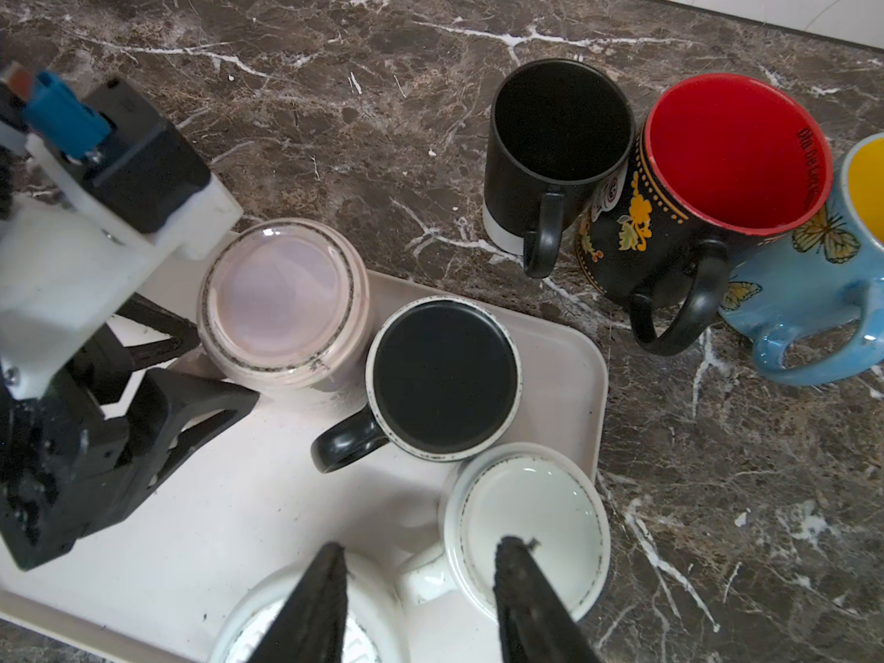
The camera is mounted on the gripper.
Would nudging the pink mug seen at x=284, y=301 a little to the left in the camera's view make the gap between the pink mug seen at x=284, y=301 and the gripper smaller or larger?
larger
If the pink mug seen at x=284, y=301 is dragged toward the upside-down black mug seen at x=444, y=378, which side of the pink mug seen at x=284, y=301 leads, right or left?
right
A puck slides from the cream tray seen at x=222, y=535 horizontally toward the right border of the image. Will it go over the image's central vertical line?
yes
